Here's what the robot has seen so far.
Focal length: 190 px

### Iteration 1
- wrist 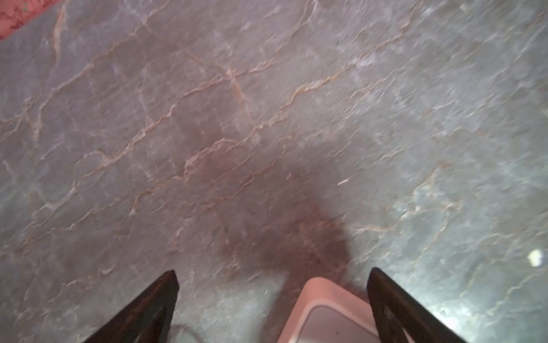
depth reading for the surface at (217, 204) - 13 centimeters
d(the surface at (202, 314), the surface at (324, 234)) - 9 centimeters

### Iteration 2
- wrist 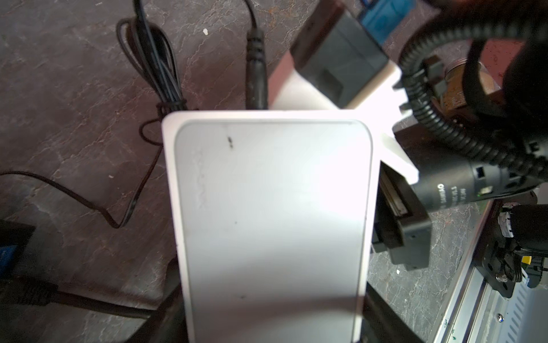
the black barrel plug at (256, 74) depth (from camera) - 7 centimeters
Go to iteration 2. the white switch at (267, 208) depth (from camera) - 7 centimeters
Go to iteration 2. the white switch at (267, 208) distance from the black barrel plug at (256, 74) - 4 centimeters

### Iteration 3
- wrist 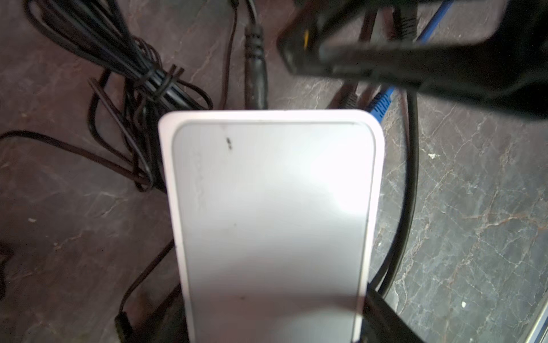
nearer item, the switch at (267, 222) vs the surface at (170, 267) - the switch at (267, 222)
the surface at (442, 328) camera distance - 16 centimeters
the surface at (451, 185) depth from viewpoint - 17 centimeters

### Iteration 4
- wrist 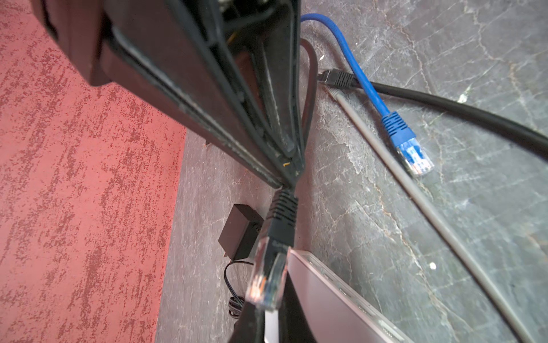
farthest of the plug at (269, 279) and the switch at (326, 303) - the switch
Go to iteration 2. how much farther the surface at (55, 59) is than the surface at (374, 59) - 9 centimeters
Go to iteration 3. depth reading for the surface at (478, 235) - 17 centimeters
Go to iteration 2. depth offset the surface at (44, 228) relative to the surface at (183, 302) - 7 centimeters
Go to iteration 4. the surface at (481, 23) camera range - 12 centimeters
